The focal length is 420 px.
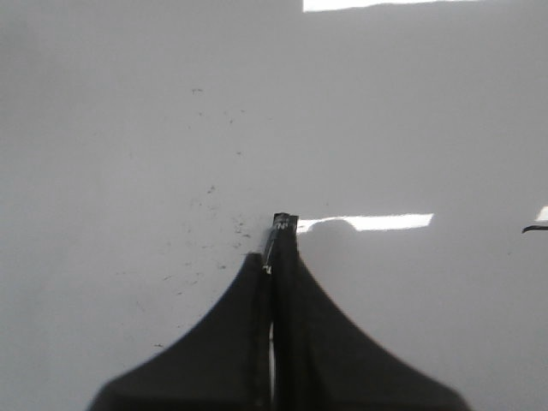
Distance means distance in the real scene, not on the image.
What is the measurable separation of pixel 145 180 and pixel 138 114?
5.9cm

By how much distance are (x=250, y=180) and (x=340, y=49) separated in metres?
0.14

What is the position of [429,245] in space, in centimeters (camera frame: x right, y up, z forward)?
(13.2, -5.0, 36.1)

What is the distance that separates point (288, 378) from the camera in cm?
8.2

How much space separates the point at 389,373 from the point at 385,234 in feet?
1.00

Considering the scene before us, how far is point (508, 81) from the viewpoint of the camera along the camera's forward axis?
38.1cm

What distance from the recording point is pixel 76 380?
1.119ft

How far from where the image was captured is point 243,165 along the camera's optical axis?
366 mm

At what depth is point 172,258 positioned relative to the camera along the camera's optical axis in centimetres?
35.4

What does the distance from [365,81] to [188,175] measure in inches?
7.00

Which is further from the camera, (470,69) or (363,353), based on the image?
(470,69)

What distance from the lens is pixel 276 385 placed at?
99 mm

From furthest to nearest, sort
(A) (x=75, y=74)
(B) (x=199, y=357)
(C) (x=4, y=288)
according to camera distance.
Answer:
1. (A) (x=75, y=74)
2. (C) (x=4, y=288)
3. (B) (x=199, y=357)

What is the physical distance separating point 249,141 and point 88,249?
16.4 cm

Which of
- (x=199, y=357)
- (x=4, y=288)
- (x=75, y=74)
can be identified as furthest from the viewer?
(x=75, y=74)

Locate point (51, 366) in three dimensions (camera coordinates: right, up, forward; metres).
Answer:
(-0.180, -0.145, 0.343)

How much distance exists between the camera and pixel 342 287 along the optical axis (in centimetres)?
35.3

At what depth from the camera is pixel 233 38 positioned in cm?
38.1

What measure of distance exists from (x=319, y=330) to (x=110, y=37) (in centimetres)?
37.5

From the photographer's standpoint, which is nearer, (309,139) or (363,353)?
(363,353)

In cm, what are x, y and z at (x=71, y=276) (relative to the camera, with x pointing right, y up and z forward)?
(-16.9, -7.5, 35.2)

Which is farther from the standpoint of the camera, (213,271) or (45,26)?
(45,26)

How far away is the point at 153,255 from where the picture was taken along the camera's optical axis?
0.35 m
